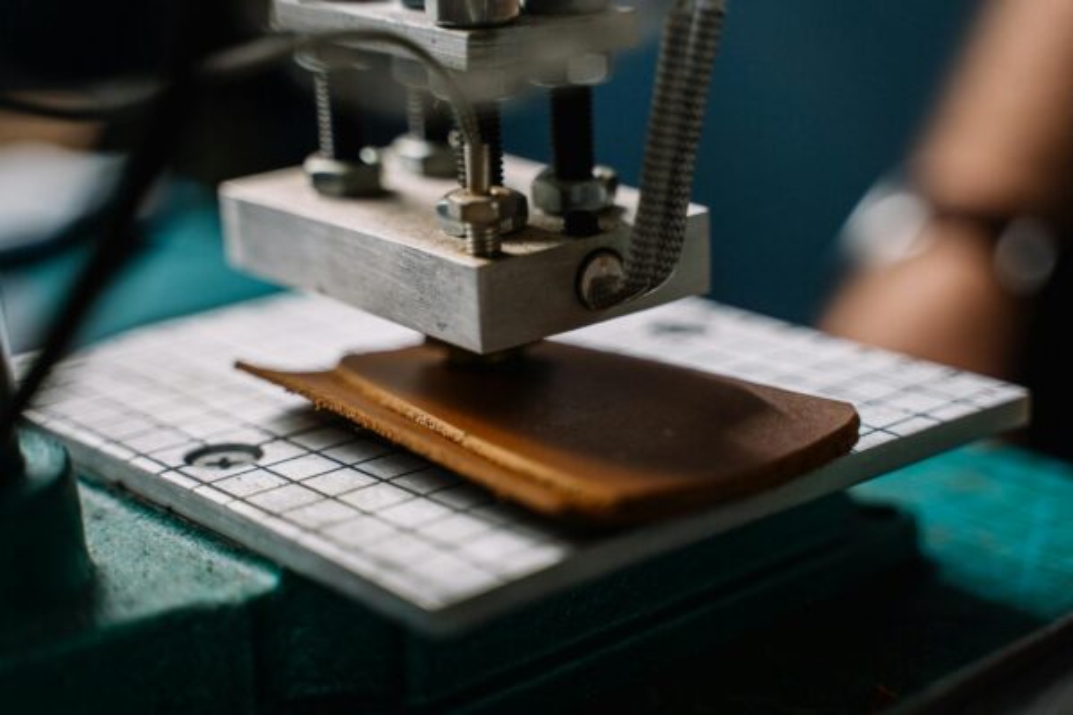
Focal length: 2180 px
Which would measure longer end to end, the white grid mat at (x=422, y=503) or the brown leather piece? the white grid mat
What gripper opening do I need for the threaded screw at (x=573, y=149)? around 0.8 cm
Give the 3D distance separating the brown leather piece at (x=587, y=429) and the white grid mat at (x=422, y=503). around 3.5 cm
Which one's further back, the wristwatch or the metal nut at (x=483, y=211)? the wristwatch
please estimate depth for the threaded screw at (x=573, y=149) around 45.0 cm
